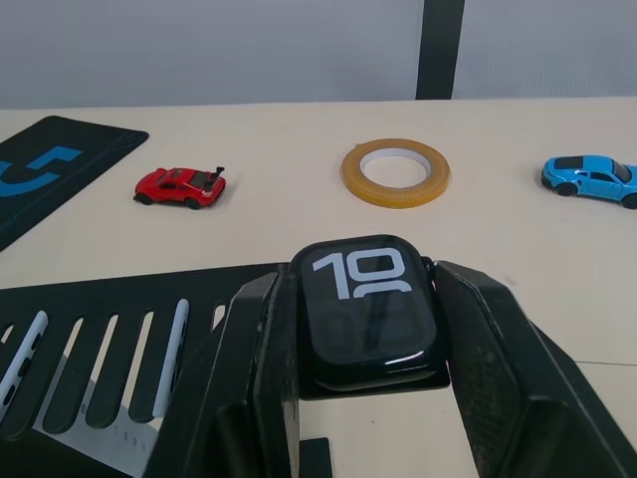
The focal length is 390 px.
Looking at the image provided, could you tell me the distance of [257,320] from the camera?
7.0cm

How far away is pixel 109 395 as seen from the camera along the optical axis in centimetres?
11.0

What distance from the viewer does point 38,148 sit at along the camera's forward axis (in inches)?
21.71

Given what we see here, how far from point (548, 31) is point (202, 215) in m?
0.610

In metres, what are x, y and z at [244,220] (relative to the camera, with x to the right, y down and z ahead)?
(-0.076, -0.019, 0.403)

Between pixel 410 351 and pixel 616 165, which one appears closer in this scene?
pixel 410 351

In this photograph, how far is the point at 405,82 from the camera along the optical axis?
0.698 meters

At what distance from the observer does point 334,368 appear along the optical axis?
8.4 centimetres

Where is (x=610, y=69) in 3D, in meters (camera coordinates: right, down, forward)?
(0.482, -0.280, 0.641)

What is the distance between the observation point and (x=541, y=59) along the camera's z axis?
64.4 cm

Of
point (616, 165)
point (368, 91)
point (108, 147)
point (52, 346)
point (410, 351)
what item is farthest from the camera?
point (368, 91)

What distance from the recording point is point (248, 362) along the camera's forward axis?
6.1cm

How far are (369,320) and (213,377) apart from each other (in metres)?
0.041

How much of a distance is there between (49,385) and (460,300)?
110 mm

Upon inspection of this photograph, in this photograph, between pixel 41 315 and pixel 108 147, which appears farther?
pixel 108 147

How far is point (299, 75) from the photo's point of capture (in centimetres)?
70.9

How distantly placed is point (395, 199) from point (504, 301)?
33.0cm
